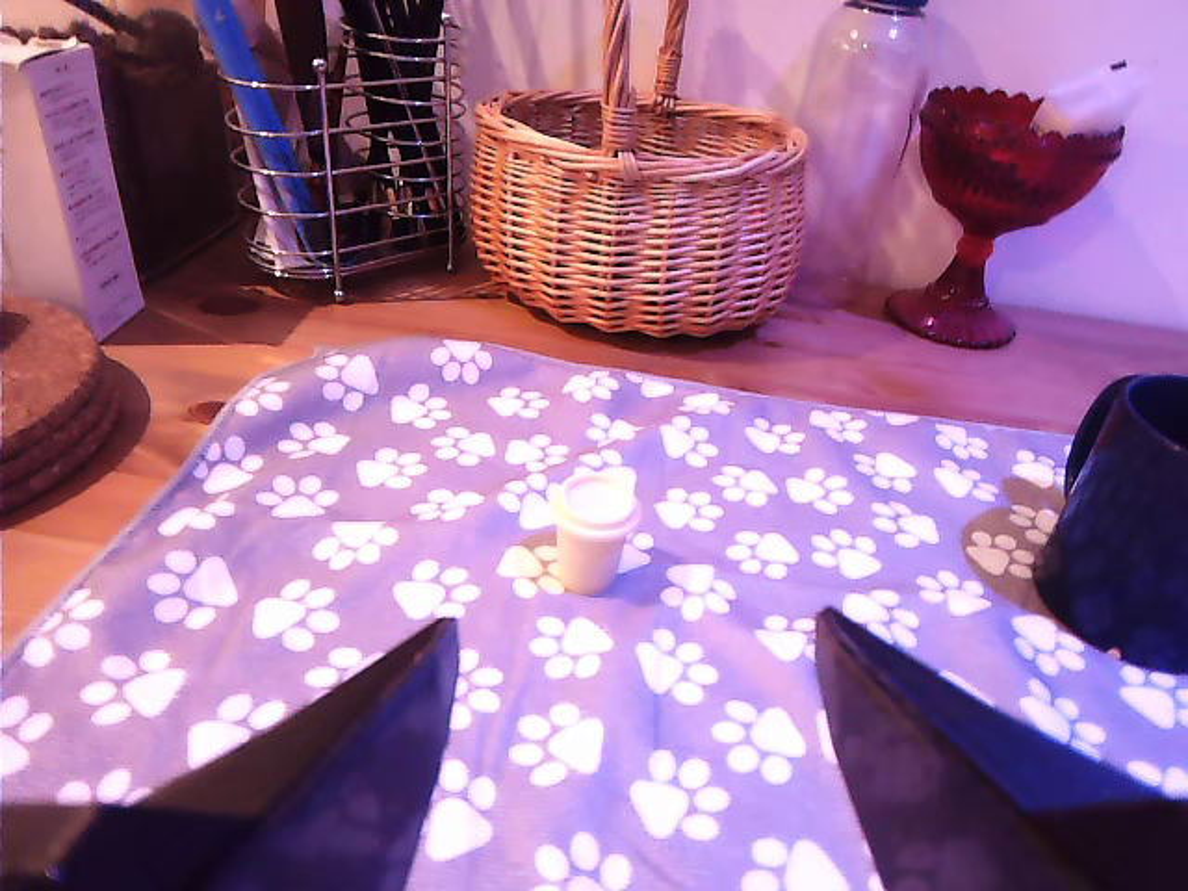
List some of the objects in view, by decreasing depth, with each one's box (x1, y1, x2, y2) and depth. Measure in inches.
- clear glass bottle: [798, 0, 930, 303], 23.2 in
- wire pen holder: [221, 15, 466, 303], 22.2 in
- red glass goblet: [885, 87, 1125, 349], 21.0 in
- wicker basket: [471, 0, 807, 336], 19.2 in
- blue pen: [195, 0, 319, 251], 18.6 in
- white box: [0, 37, 145, 340], 17.6 in
- cork coaster: [0, 295, 102, 458], 16.0 in
- cork coaster: [0, 362, 119, 490], 14.8 in
- cork coaster: [0, 392, 121, 514], 14.1 in
- dark blue mug: [1034, 375, 1188, 674], 13.3 in
- small white cup: [549, 468, 642, 596], 13.0 in
- paw print cloth: [0, 338, 1188, 889], 11.7 in

